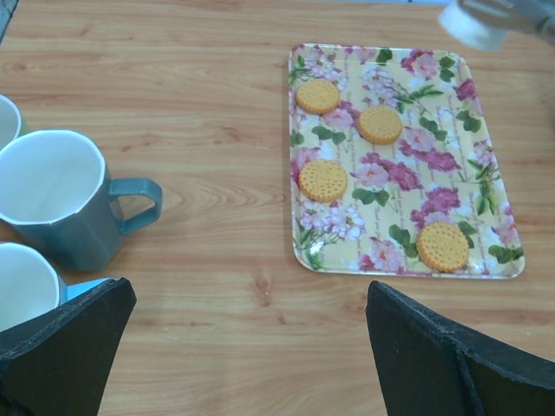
(1) Would you say the floral tray is wider than 100 mm?
Solution: yes
(2) If I'm looking through this camera, how far away is the floral tray in millimeters?
Solution: 436 mm
